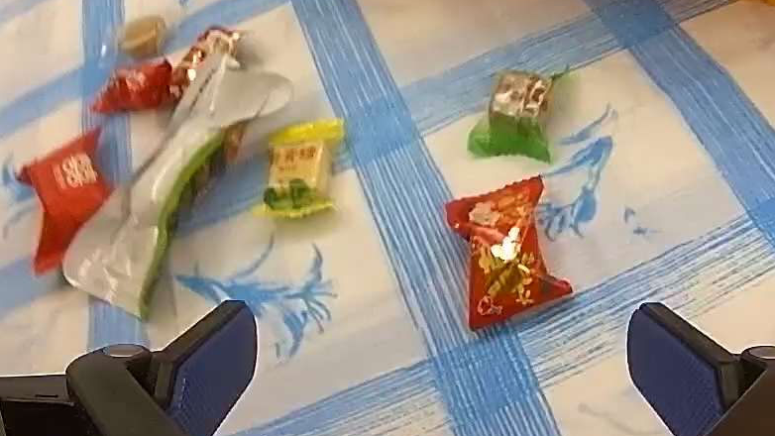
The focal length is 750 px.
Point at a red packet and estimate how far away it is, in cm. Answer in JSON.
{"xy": [66, 190], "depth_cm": 28.0}
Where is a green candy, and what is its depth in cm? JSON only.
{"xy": [515, 109], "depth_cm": 26.7}
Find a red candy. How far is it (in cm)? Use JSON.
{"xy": [504, 252], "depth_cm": 23.1}
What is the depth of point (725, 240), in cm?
23.3
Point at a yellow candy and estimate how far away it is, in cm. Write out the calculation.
Position in the image: (300, 179)
Endpoints: (268, 165), (332, 171)
Apparent span = √((332 − 268)² + (171 − 165)²) = 64 px
Actual span ≈ 2.5 cm
Distance from the camera = focal length × actual span ÷ apparent span = 750 × 2.5 ÷ 64 = 29.3 cm
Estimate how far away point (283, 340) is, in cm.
24.4
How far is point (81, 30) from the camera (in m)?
0.390
